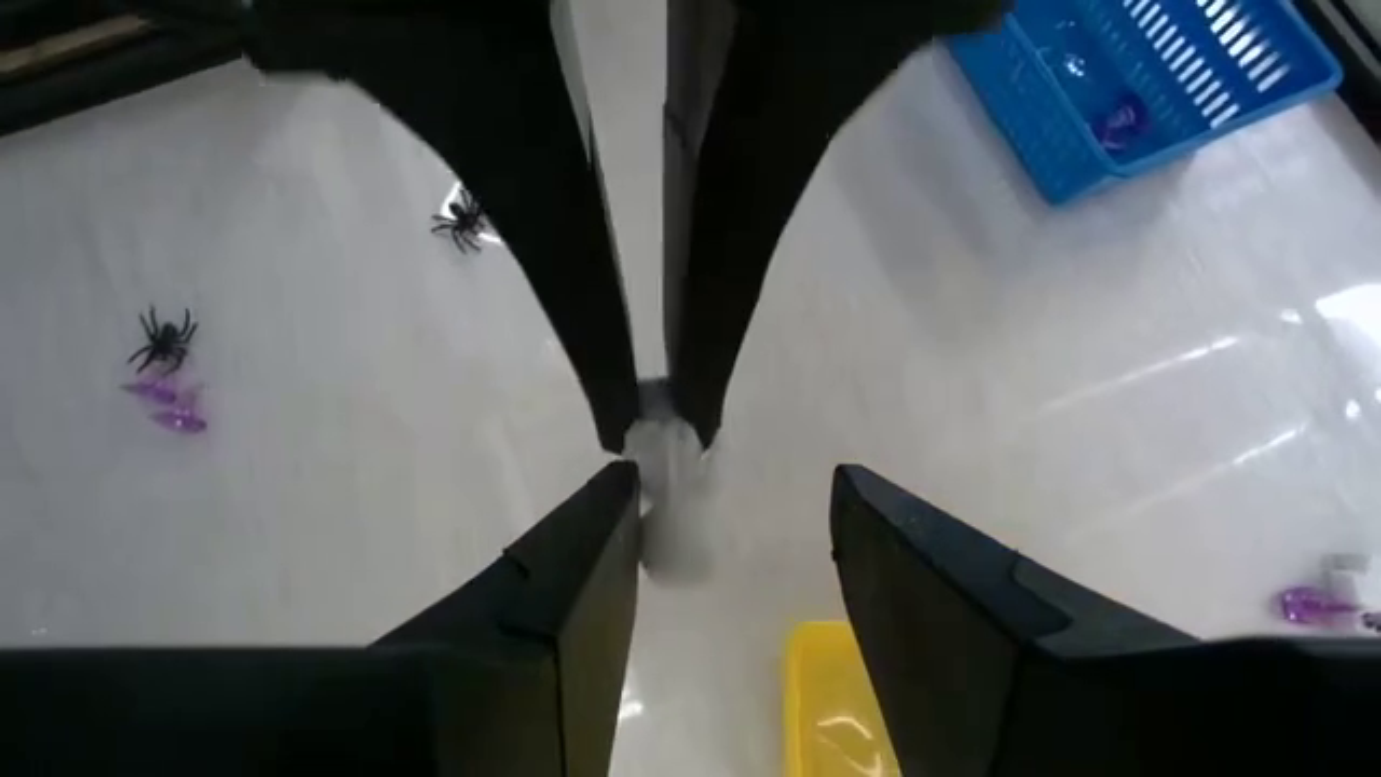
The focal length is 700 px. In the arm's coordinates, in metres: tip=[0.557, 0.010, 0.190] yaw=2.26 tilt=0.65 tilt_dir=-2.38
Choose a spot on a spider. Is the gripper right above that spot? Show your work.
Spider: at (169, 337)
Going straight down, the gripper lands at: (736, 561)
Error right in the image ~ -0.248 m
Error up in the image ~ 0.093 m
Image right, in the arm's axes = (cos(yaw), sin(yaw)) = (cos(2.26), sin(2.26)) = (-0.636, 0.772)
Image up, in the arm's axes = (-sin(yaw), cos(yaw)) = (-0.772, -0.636)
Move = error right * image right + error up * image up = -0.248 * (-0.636, 0.772) + 0.093 * (-0.772, -0.636) = (0.086, -0.251) m
Target = tip + move = (0.557, 0.010) + (0.086, -0.251) = (0.643, -0.241) m
Distance to move = sqrt(0.086**2 + (-0.251)**2) = 0.265 m
Lined up (within 0.02 m)? 0.265 >= 0.02, so no
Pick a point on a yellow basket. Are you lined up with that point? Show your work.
Yellow basket: at (831, 715)
Going straight down, the gripper lands at: (736, 561)
Error right in the image ~ 0.035 m
Error up in the image ~ -0.058 m
Image right, in the arm's axes = (cos(yaw), sin(yaw)) = (cos(2.26), sin(2.26)) = (-0.636, 0.772)
Image up, in the arm's axes = (-sin(yaw), cos(yaw)) = (-0.772, -0.636)
Move = error right * image right + error up * image up = 0.035 * (-0.636, 0.772) + (-0.058) * (-0.772, -0.636) = (0.023, 0.064) m
Target = tip + move = (0.557, 0.010) + (0.023, 0.064) = (0.580, 0.074) m
Distance to move = sqrt(0.023**2 + 0.064**2) = 0.068 m
Lined up (within 0.02 m)? 0.068 >= 0.02, so no
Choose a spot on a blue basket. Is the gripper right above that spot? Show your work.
Blue basket: at (1196, 63)
Going straight down, the gripper lands at: (736, 561)
Error right in the image ~ 0.215 m
Error up in the image ~ 0.222 m
Image right, in the arm's axes = (cos(yaw), sin(yaw)) = (cos(2.26), sin(2.26)) = (-0.636, 0.772)
Image up, in the arm's axes = (-sin(yaw), cos(yaw)) = (-0.772, -0.636)
Move = error right * image right + error up * image up = 0.215 * (-0.636, 0.772) + 0.222 * (-0.772, -0.636) = (-0.308, 0.025) m
Target = tip + move = (0.557, 0.010) + (-0.308, 0.025) = (0.249, 0.035) m
Distance to move = sqrt((-0.308)**2 + 0.025**2) = 0.309 m
Lined up (within 0.02 m)? 0.309 >= 0.02, so no
